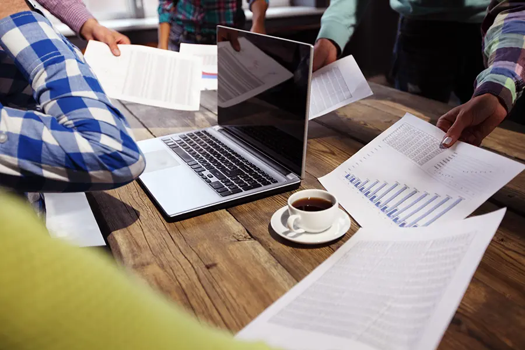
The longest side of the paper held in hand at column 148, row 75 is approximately 10 inches.
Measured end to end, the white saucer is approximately 5 inches.
